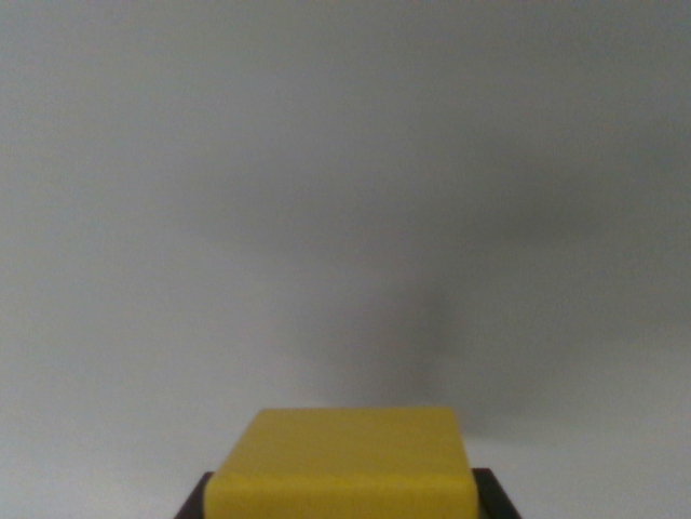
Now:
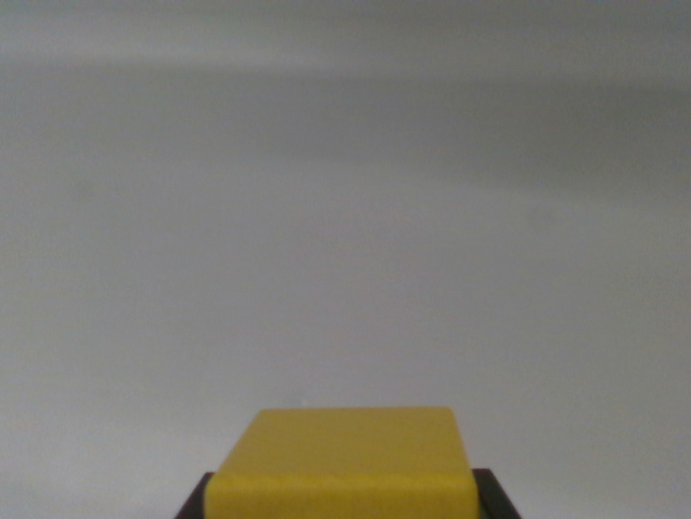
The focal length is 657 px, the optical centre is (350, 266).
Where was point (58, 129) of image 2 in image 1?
out of view
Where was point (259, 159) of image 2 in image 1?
[143, 45]
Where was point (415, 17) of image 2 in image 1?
out of view
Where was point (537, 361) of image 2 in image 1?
[652, 415]
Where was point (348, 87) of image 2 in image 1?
out of view
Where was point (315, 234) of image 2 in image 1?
[247, 182]
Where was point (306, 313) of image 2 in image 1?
[231, 325]
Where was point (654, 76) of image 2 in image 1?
out of view
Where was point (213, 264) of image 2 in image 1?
[63, 238]
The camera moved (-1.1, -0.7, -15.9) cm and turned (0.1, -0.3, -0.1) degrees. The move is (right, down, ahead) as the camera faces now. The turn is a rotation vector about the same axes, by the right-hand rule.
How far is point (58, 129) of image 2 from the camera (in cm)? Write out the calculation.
Match in image 1: out of view, so can't triangulate
Estimated depth ≈ 36.3 cm
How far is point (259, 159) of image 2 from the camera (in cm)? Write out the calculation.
Match in image 1: (143, 45)
Lens distortion: small
Corrected for the turn = (143, 45) rotated by (-0.1, 0.3, 0.1) degrees = (147, 46)
Shift in y = 46 - 159 = -113 px
Pixels from centre = 46 - 266 = -220 px
Depth = (focal length * move down - pixels from centre * move ahead) / shift = (657 * (-0.7) - (-220) * (-15.9)) / (-113) = (-459.9 - 3498) / (-113) = -3957.9 / (-113) = 35.0 cm
